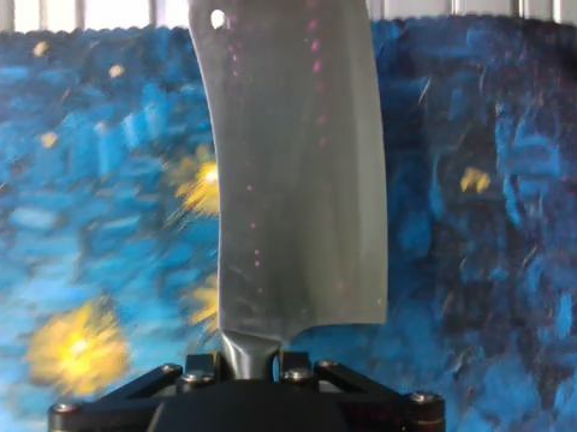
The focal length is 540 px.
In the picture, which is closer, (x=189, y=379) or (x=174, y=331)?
(x=189, y=379)

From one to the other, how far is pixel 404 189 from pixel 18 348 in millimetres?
173

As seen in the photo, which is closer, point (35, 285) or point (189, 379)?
point (189, 379)

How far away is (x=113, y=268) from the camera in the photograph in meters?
0.222

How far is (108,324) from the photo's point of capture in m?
0.222

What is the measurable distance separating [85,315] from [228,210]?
0.287 feet

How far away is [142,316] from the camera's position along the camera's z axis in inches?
8.76

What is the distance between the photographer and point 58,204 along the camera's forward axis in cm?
22.2

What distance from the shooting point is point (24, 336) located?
21.9cm

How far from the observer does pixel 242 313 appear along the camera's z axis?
179mm

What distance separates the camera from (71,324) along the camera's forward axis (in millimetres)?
220

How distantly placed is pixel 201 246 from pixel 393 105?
0.332ft

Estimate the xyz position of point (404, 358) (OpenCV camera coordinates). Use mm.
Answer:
(48, 59, 230)

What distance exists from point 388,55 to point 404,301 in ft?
0.344

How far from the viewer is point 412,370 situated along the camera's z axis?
0.756 feet

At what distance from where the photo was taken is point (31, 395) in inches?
8.58

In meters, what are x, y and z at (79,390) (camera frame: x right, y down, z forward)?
(-0.085, 0.071, 0.219)

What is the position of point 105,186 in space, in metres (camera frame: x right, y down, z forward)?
(-0.076, -0.012, 0.223)

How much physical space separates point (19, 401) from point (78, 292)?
5.0cm

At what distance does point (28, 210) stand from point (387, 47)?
6.56 inches
